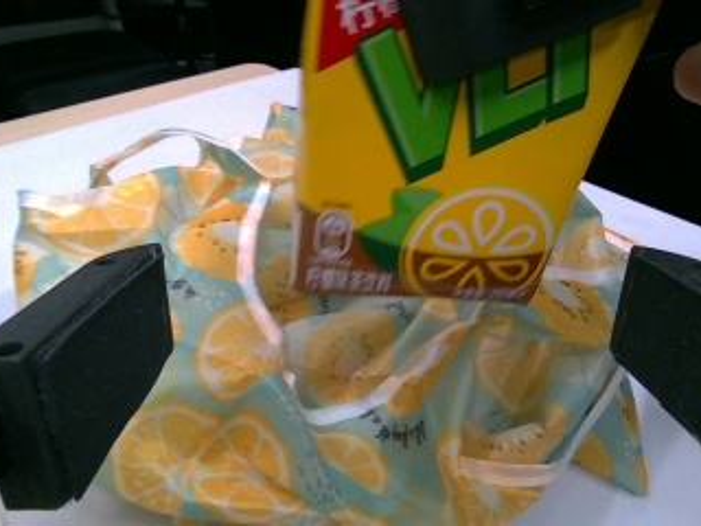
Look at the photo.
Find the distance between the spot at pixel <340, 161> and the camera.
~10.0 centimetres.
Give a pixel on the crumpled bag, and its distance along the optical axis in cm.
<336, 371>, 18.7 centimetres
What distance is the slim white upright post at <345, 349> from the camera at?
Not in this picture.
Locate the carton and estimate the distance from the camera (cm).
<456, 165>, 10.3 centimetres
